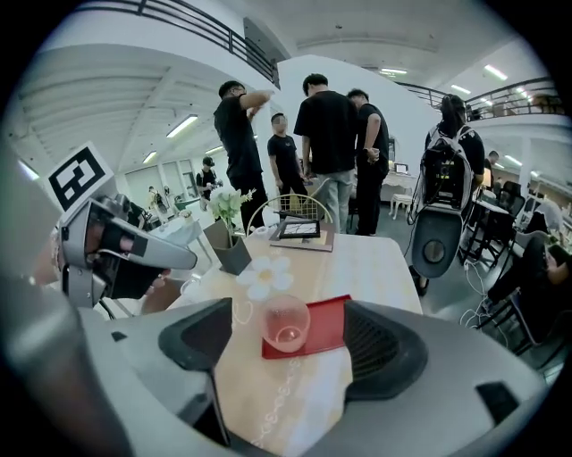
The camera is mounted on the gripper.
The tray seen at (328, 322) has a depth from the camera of 0.23 m.
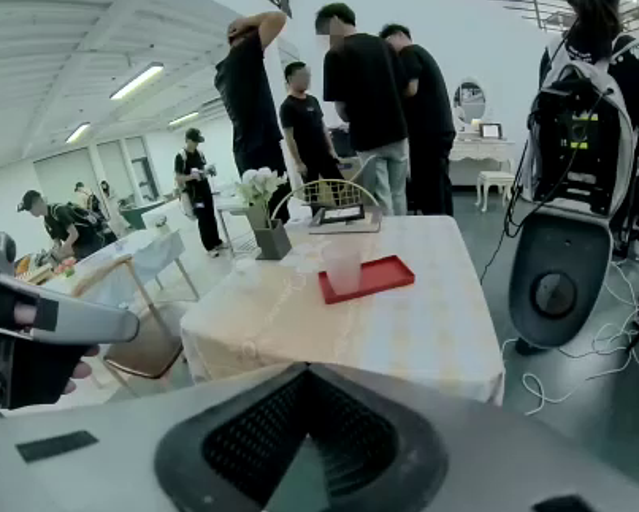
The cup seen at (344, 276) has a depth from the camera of 0.46 m.
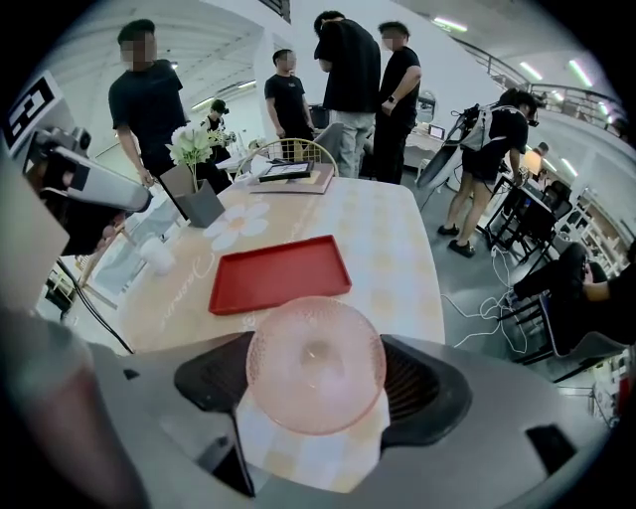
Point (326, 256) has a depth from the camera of 0.23 m.
